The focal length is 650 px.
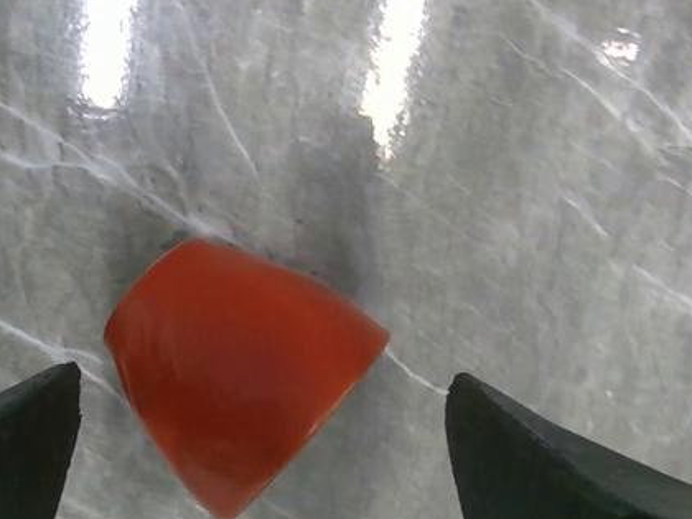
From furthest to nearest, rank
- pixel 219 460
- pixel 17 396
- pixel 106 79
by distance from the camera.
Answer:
pixel 106 79
pixel 219 460
pixel 17 396

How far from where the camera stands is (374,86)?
7.14 inches

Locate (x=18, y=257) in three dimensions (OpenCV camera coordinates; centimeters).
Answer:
(-9.5, -0.1, 17.9)

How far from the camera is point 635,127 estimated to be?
7.68 inches

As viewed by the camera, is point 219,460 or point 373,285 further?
point 373,285

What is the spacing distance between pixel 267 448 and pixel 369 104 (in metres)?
0.10

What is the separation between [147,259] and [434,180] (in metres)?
0.09

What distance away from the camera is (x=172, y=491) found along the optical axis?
20.8cm

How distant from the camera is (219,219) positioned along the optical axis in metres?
0.18

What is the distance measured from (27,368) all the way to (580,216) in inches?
6.86

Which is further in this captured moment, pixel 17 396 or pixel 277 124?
pixel 277 124

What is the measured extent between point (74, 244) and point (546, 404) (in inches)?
6.22

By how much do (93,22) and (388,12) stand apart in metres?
0.08

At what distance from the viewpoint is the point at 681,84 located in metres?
0.19

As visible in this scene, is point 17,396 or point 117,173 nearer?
point 17,396

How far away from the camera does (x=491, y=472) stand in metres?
0.12

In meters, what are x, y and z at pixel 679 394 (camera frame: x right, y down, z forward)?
(0.112, 0.046, 0.223)

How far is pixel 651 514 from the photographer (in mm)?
71

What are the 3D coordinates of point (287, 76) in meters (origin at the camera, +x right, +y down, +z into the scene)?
(-0.016, -0.049, 0.177)

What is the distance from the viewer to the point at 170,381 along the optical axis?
0.14 metres

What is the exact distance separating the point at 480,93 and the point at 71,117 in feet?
0.37

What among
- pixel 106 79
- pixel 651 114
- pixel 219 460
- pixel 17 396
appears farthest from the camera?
pixel 651 114

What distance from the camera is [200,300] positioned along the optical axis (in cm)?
14.7
